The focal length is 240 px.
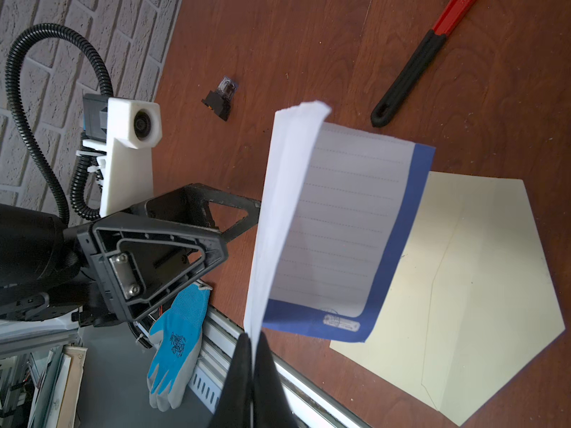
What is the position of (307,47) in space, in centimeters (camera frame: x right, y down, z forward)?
(3.2, -25.3, 39.3)

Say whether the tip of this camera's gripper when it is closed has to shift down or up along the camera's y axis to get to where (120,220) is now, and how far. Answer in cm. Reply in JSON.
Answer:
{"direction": "up", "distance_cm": 4.4}

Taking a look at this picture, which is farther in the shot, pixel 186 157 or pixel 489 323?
pixel 186 157

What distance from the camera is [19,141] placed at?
437 mm

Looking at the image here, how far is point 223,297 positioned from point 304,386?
17.0 cm

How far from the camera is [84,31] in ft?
1.616

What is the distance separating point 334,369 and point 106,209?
301mm

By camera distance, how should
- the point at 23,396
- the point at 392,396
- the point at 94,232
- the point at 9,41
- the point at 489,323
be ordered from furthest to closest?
the point at 23,396, the point at 9,41, the point at 392,396, the point at 489,323, the point at 94,232

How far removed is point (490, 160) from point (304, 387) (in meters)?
0.319

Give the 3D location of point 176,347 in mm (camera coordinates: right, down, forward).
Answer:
(-194, 221, 404)

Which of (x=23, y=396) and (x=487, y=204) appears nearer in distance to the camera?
(x=487, y=204)

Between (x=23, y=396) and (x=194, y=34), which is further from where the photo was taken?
(x=23, y=396)

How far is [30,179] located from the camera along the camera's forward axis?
46.7 centimetres

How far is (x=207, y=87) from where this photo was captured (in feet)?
1.638

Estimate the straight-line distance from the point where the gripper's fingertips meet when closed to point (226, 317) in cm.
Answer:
33.5

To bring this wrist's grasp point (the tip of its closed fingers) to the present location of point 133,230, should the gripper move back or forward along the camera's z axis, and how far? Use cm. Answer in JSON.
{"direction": "forward", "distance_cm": 4.1}

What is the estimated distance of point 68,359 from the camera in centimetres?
57.4

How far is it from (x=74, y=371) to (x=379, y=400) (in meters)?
0.728

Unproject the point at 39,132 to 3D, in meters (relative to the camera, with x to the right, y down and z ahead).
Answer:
(-0.554, -0.172, 0.462)

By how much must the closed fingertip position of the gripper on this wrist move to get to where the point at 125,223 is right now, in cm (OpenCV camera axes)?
(-8.6, -4.3, 4.5)

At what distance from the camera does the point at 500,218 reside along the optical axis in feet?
0.859

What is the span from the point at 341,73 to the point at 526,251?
28.2 centimetres

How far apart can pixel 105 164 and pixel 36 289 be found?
0.107 m

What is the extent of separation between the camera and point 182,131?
1.702ft

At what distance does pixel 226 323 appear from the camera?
0.389 m

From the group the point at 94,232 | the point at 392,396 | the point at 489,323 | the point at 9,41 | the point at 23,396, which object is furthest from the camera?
the point at 23,396

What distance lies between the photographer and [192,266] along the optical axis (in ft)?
0.478
